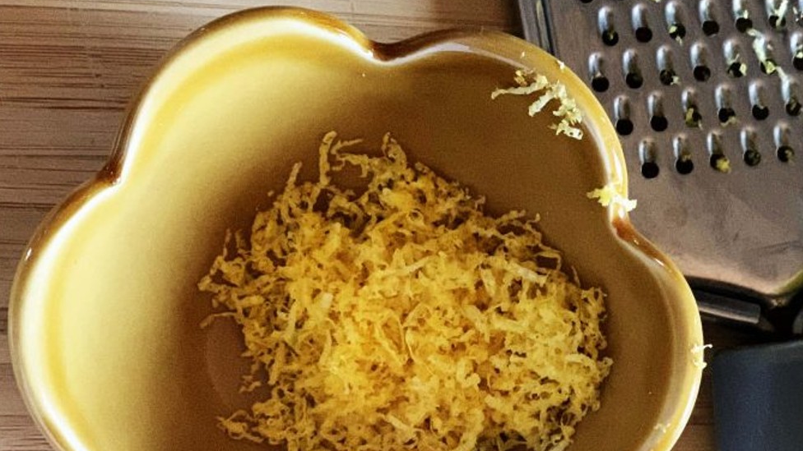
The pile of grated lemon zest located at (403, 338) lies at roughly 24.1 centimeters from the camera.
